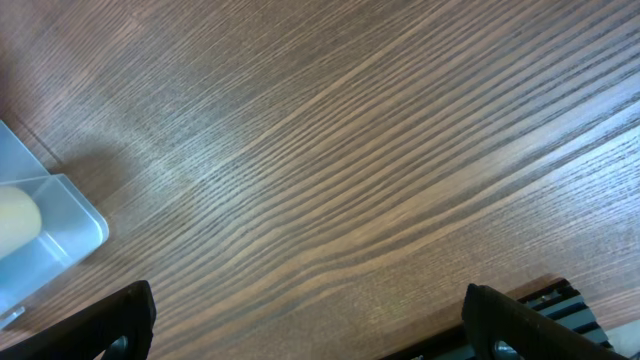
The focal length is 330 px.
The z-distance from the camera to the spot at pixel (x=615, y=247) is 241 mm.
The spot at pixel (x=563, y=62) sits 214 mm from the camera.
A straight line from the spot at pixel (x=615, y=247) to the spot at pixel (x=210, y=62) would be 337 mm long.
